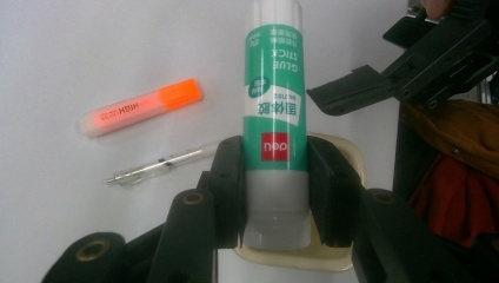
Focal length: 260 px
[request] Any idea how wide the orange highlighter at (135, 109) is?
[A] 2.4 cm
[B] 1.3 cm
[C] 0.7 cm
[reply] A
